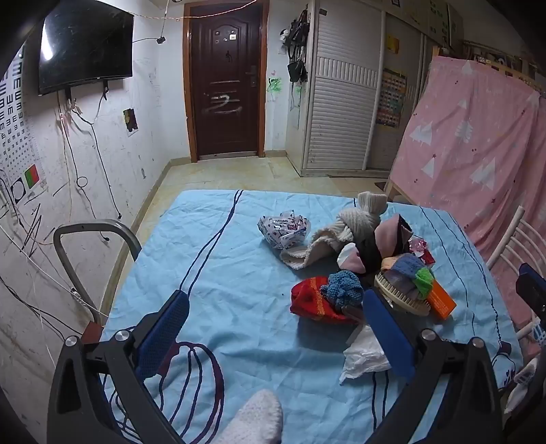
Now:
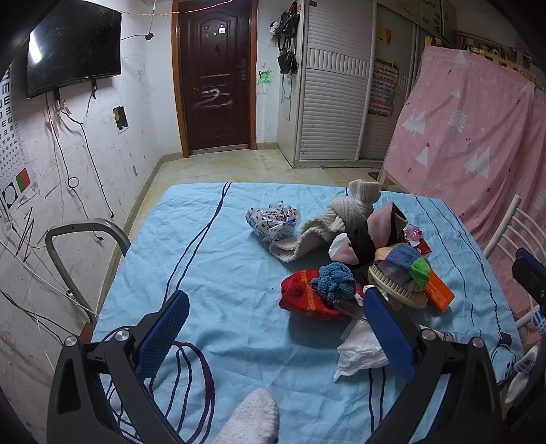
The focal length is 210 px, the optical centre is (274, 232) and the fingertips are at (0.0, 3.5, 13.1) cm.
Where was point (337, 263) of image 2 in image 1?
[346, 271]
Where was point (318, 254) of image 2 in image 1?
[327, 262]
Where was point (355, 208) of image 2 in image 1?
[363, 219]
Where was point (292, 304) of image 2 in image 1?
[302, 309]
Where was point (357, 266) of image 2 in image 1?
[364, 274]
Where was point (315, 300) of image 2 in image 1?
[324, 305]
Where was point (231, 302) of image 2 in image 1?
[242, 306]
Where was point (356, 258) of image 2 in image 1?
[363, 267]
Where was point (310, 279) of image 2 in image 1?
[320, 285]
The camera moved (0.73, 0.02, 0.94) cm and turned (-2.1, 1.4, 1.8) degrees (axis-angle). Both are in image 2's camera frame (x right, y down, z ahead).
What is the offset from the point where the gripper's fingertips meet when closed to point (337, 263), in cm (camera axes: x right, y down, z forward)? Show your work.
In image 1: (346, 271)
Lens distortion: small
Without the rotation = (346, 271) rotated by (2.1, -1.4, -1.8) degrees = (341, 261)
Shift in x = 341 - 337 = 4 px, too small to triangulate
Depth ≈ 16.6 cm
Right of the camera ≈ 5.2 cm
Down from the camera ≈ 2.5 cm
From the fingertips = (right, down, depth) - fingertips = (5.2, 2.5, 16.6) - (0.0, 3.5, 13.1) = (5.2, -1.0, 3.5) cm
Would the fingertips close on that exact spot? no
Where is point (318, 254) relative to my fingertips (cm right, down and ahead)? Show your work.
In image 1: (327, 262)
Lens distortion: small
Without the rotation = (327, 262) rotated by (2.1, -1.4, -1.8) degrees = (322, 252)
Shift in x = 322 - 318 = 4 px, too small to triangulate
Depth ≈ 24.4 cm
Right of the camera = (x - centre x) × depth / focal length = (318 - 274) × 24.4 / 210 = 5.1 cm
Down from the camera = (y - centre y) × depth / focal length = (254 - 232) × 24.4 / 210 = 2.6 cm
From the fingertips = (right, down, depth) - fingertips = (5.1, 2.6, 24.4) - (0.0, 3.5, 13.1) = (5.1, -0.9, 11.3) cm
Would the fingertips close on that exact spot? no
